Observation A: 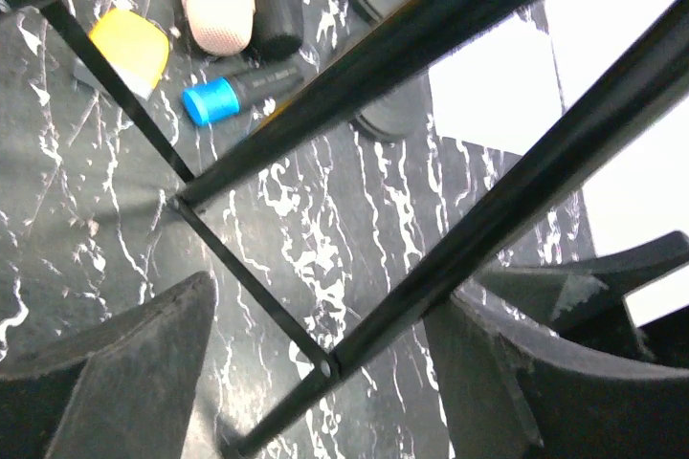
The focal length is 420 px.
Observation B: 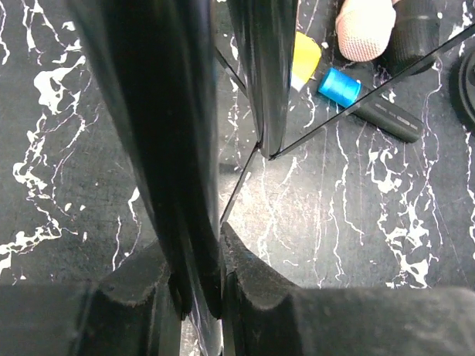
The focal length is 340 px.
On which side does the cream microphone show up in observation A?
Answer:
left
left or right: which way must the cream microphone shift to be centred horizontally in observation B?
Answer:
left
